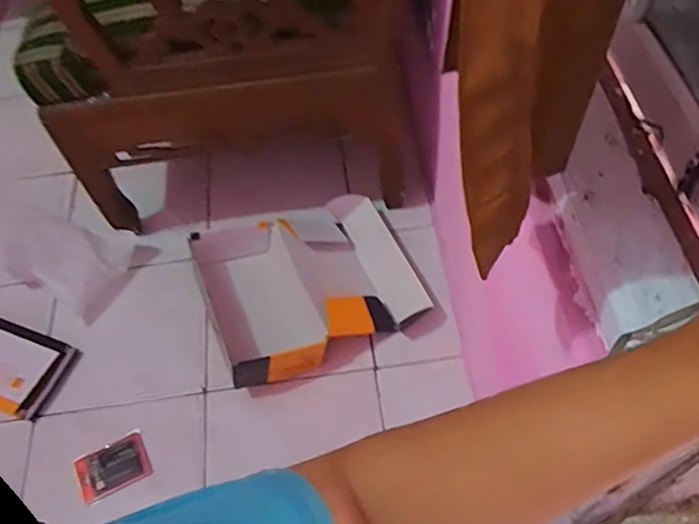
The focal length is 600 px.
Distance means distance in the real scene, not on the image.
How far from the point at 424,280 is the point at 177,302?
50.6cm

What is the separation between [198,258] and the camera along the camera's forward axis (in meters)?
1.187

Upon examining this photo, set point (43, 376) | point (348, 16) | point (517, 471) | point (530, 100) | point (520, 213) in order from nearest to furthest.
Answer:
1. point (517, 471)
2. point (530, 100)
3. point (520, 213)
4. point (348, 16)
5. point (43, 376)

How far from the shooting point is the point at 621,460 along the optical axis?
0.948 ft

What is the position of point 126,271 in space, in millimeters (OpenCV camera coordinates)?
(-449, 21, 1217)

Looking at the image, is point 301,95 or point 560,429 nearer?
point 560,429

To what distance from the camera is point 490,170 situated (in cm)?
40.3

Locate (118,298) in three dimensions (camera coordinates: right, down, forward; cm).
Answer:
(-45.8, 7.5, 119.6)

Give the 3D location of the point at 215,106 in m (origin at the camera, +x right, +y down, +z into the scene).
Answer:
(-0.225, -0.260, 1.040)

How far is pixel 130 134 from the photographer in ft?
3.493

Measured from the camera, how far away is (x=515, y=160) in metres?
0.405

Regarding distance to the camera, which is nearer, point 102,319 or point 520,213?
point 520,213

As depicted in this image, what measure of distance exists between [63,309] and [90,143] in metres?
0.343

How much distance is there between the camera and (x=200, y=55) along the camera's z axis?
3.193 feet

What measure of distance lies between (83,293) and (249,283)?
0.323m

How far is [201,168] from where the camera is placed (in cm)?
129.6

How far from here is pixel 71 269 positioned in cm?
121.3

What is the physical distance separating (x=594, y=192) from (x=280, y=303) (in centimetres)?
80.0

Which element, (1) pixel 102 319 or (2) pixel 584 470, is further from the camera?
(1) pixel 102 319

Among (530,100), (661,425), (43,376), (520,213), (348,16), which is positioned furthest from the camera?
(43,376)

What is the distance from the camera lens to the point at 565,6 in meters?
0.338

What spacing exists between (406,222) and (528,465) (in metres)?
0.966

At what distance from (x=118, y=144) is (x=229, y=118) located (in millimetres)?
203
